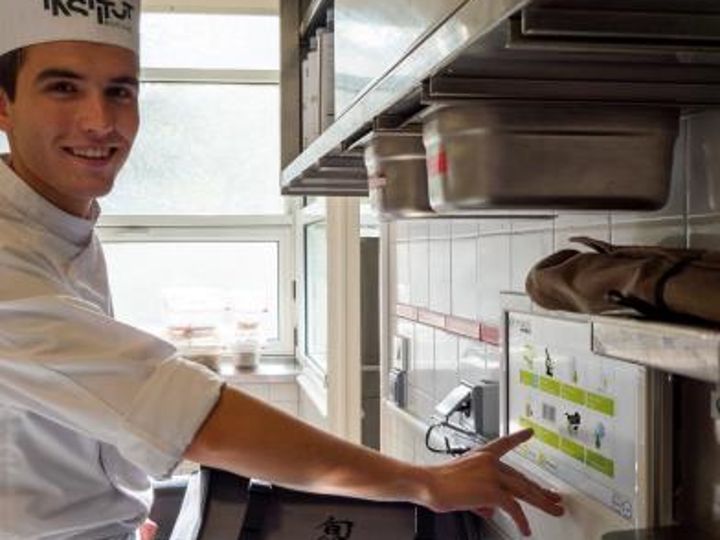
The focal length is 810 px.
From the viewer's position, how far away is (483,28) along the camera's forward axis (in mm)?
532

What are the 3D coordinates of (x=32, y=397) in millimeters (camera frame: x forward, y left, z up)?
(934, 389, -152)

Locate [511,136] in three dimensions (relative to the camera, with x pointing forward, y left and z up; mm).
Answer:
(770, -141, 124)

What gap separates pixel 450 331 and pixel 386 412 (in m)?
0.67

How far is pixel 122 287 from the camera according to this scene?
4093mm

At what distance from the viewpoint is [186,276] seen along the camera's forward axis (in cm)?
415

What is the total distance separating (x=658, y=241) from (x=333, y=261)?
5.62 feet

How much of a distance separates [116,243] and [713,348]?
12.3ft

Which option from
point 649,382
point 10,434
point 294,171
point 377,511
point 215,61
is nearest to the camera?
point 649,382

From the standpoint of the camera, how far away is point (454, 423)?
4.99ft

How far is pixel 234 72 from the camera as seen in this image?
13.2ft

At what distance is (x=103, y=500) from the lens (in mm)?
1189

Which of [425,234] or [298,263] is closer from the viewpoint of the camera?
[425,234]

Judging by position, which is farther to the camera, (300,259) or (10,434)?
(300,259)

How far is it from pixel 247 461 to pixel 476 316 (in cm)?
71

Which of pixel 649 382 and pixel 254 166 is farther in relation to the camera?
pixel 254 166

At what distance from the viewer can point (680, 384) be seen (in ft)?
2.99

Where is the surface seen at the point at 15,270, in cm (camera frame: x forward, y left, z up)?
(95, 42, 0)

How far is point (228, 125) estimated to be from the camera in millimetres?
4132

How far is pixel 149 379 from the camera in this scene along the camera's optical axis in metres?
0.89

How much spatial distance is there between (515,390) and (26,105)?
2.77ft

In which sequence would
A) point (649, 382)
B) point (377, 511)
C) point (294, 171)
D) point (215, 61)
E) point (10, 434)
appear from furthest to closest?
point (215, 61) → point (294, 171) → point (377, 511) → point (10, 434) → point (649, 382)

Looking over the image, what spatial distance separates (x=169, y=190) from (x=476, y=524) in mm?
2989
